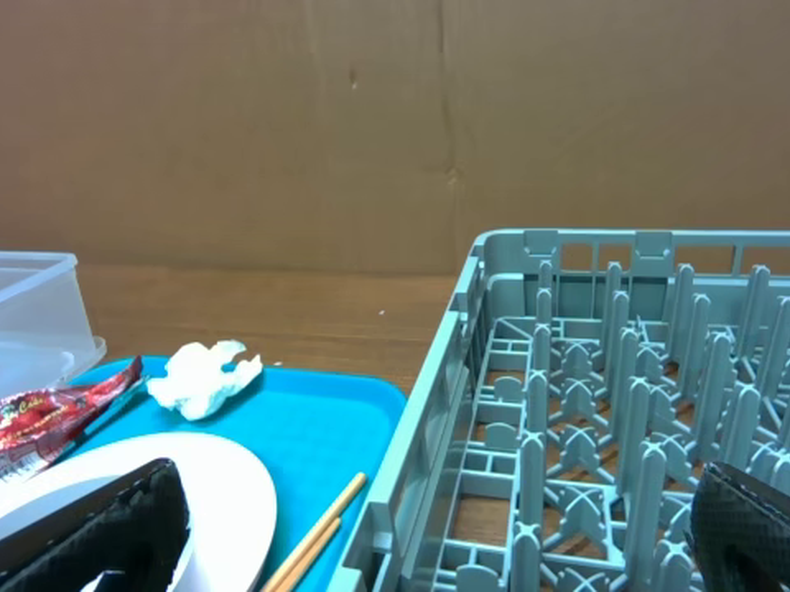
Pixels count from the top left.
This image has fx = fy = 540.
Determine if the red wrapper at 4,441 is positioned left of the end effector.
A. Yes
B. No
A.
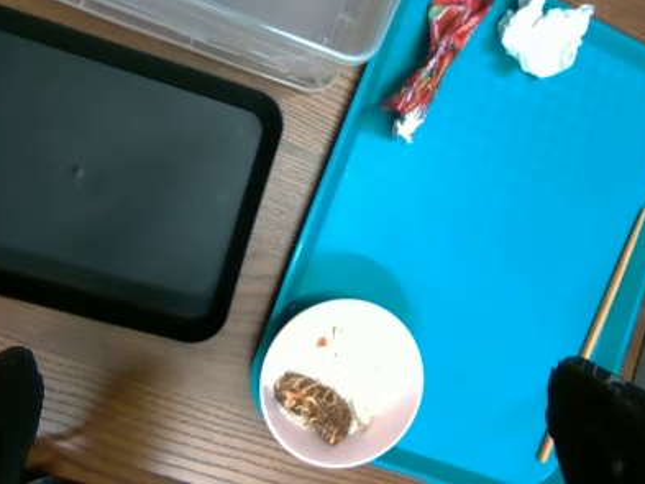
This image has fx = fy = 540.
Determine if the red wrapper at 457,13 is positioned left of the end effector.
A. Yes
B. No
B.
